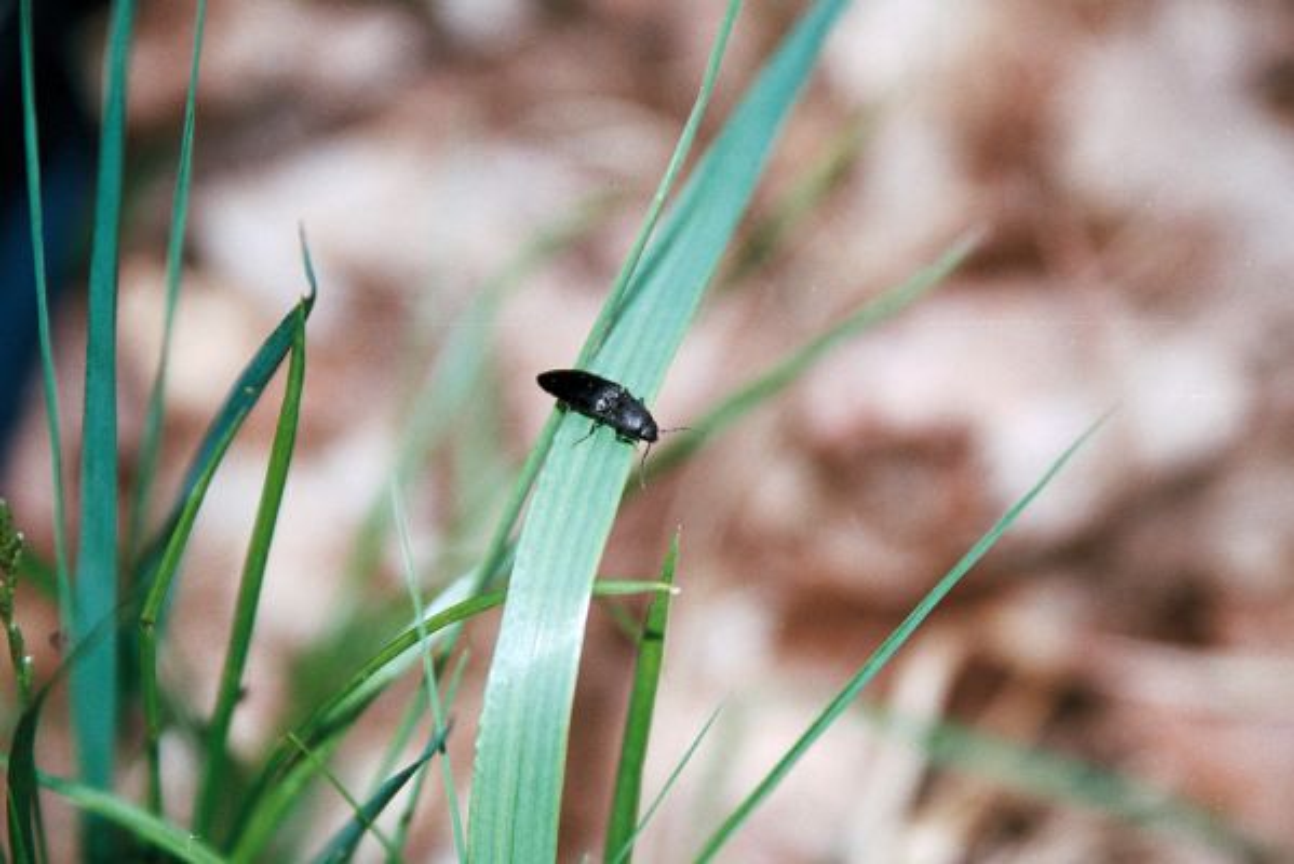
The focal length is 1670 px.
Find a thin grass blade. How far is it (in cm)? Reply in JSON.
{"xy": [186, 521], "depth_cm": 13.2}
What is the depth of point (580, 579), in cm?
13.4
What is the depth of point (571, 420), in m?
0.147
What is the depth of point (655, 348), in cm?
14.5
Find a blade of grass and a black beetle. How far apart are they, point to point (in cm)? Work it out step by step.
Blade of grass: at (255, 573), depth ~ 13.9 cm
Black beetle: at (603, 405), depth ~ 14.9 cm
Gap across the image ~ 3.2 cm
Depth gap = 14.9 - 13.9 = 1.0 cm
Straight-line distance = sqrt(gap across the image**2 + depth gap**2) = sqrt(3.2**2 + 1.0**2) = 3.4 cm
